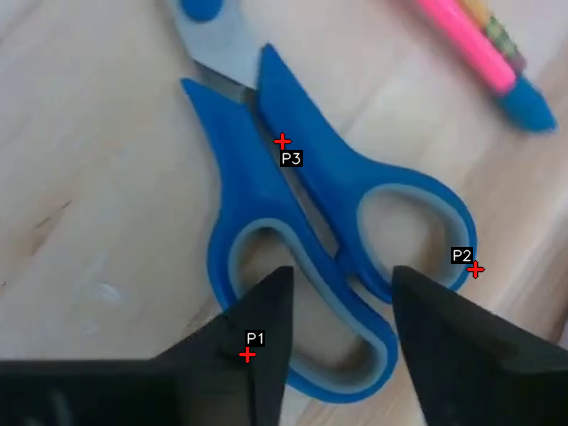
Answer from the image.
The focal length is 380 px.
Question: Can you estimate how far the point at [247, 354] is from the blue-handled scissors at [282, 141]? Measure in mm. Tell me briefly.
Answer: ~53mm

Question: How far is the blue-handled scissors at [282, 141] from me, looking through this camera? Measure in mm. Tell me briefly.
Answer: 95mm from the camera.

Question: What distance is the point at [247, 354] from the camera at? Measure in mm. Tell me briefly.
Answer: I'd say 60mm.

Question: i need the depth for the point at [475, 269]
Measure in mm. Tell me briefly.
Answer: Around 131mm.

